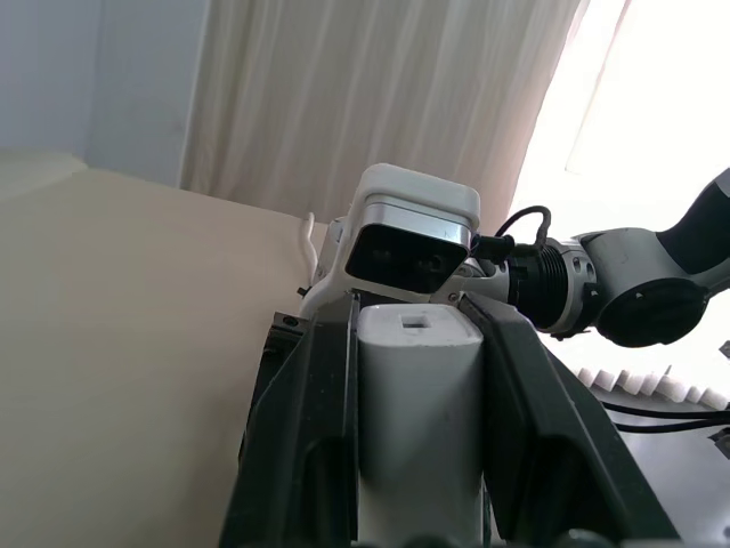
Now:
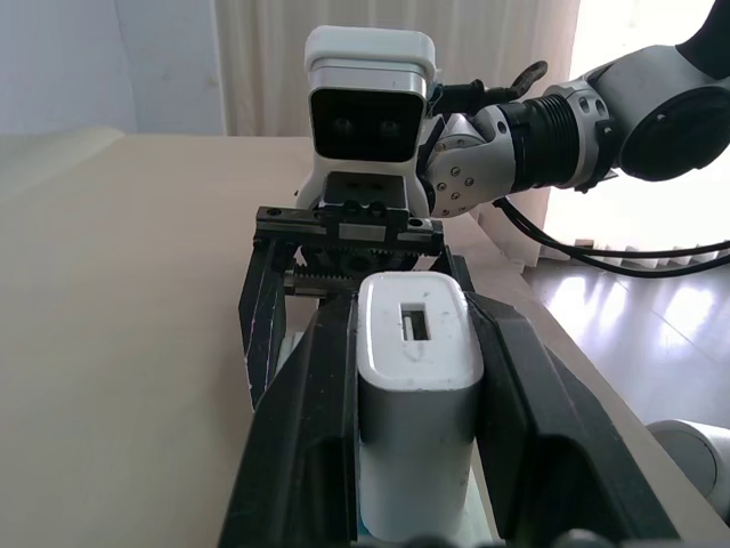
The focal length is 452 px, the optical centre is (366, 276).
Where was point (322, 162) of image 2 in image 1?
[344, 277]
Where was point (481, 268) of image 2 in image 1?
hidden
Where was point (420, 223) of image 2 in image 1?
hidden
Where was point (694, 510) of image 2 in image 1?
out of view
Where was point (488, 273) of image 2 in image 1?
hidden
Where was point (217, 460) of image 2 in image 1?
out of view
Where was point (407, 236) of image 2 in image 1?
hidden
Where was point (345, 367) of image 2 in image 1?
on the gripper
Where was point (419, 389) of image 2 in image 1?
moved
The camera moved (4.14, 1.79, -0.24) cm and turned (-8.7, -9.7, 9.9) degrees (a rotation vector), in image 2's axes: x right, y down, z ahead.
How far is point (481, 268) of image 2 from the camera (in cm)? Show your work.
Same point in image 1: hidden, so can't triangulate
Depth ≈ 30.2 cm
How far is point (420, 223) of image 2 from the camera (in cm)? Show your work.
Same point in image 1: hidden, so can't triangulate
Depth ≈ 19.0 cm
